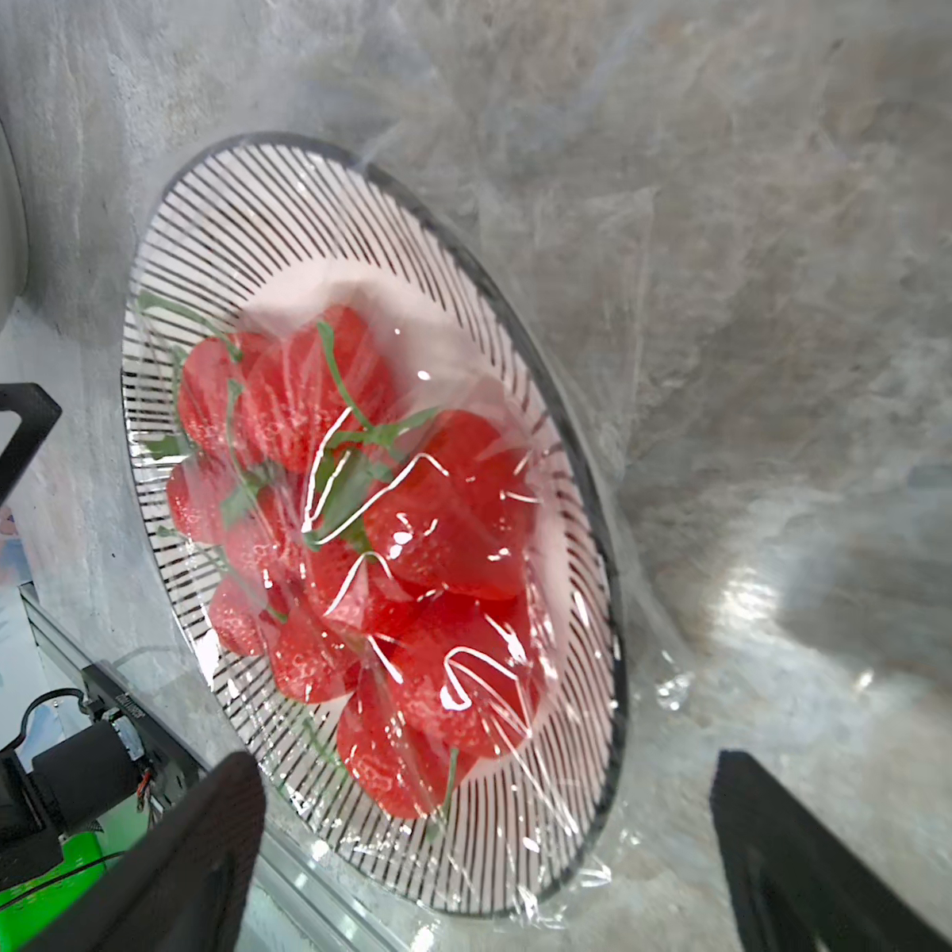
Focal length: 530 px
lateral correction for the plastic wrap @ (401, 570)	left
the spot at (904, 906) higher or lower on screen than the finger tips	lower
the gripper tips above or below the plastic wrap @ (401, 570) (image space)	below
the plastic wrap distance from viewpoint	13.7 cm
